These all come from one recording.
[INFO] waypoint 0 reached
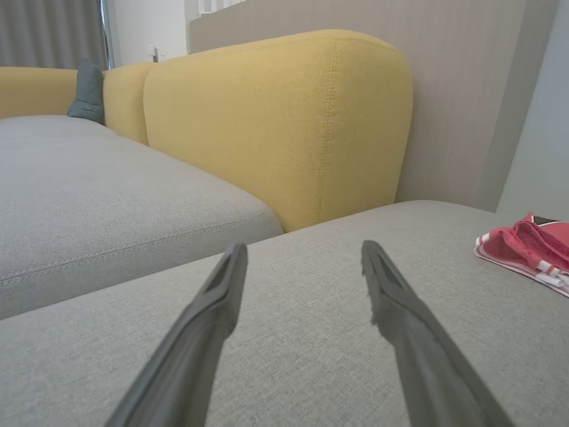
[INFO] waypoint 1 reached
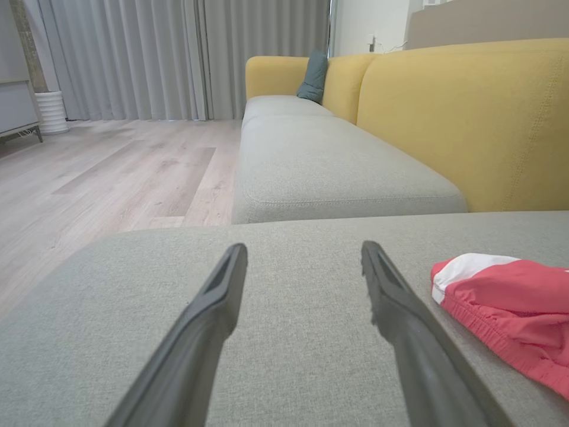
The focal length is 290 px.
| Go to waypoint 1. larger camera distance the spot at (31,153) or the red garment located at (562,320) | The spot at (31,153) |
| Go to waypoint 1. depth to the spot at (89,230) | 119 centimetres |
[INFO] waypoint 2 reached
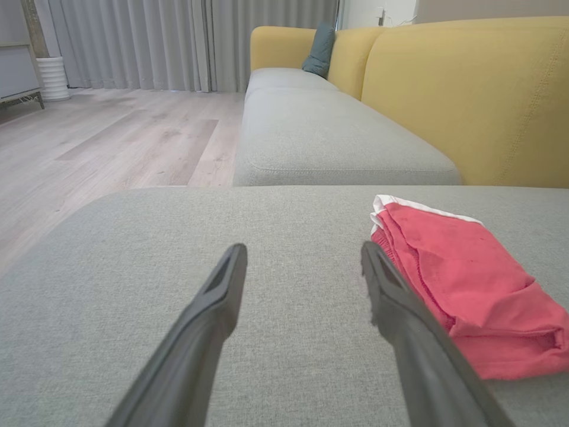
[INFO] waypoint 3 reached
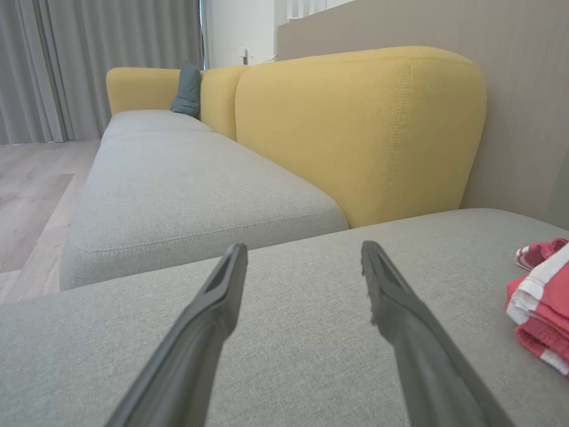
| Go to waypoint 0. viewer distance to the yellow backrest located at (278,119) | 60 centimetres |
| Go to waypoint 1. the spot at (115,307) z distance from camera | 30 centimetres |
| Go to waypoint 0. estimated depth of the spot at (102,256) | 40 centimetres |
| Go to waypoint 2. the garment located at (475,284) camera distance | 22 centimetres |
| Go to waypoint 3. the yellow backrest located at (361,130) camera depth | 65 centimetres |
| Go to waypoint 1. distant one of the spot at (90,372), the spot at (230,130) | The spot at (230,130) |
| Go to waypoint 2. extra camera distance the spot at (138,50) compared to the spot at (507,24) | 264 centimetres |
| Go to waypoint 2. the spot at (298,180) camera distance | 65 centimetres |
